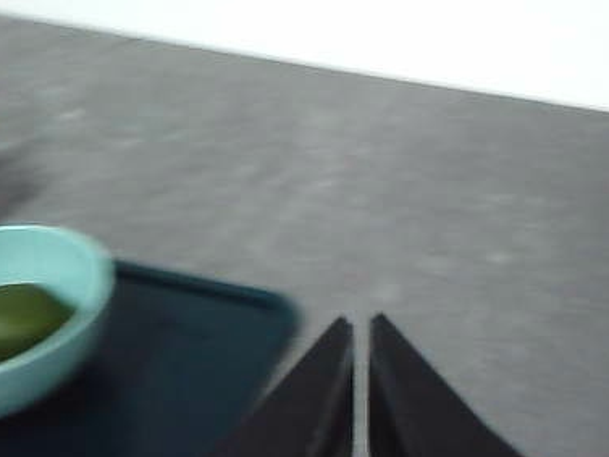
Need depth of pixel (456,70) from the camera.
Approx. 28.8 in.

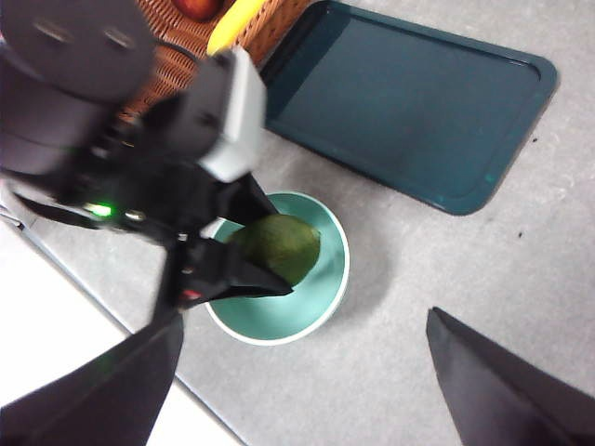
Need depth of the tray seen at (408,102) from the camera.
Approx. 15.5 in.

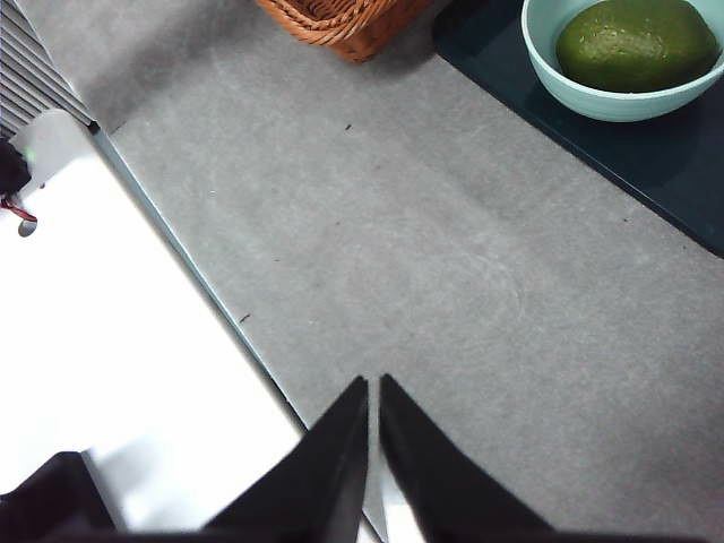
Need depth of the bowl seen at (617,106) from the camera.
Approx. 10.8 in.

